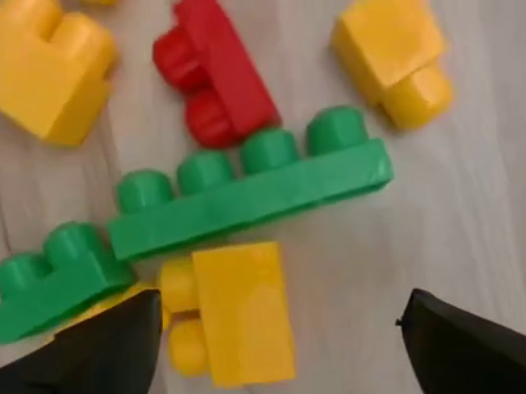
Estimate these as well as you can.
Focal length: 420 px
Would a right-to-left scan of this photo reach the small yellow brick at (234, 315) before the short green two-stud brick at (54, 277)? yes
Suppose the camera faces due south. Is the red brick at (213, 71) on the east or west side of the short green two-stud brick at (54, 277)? west
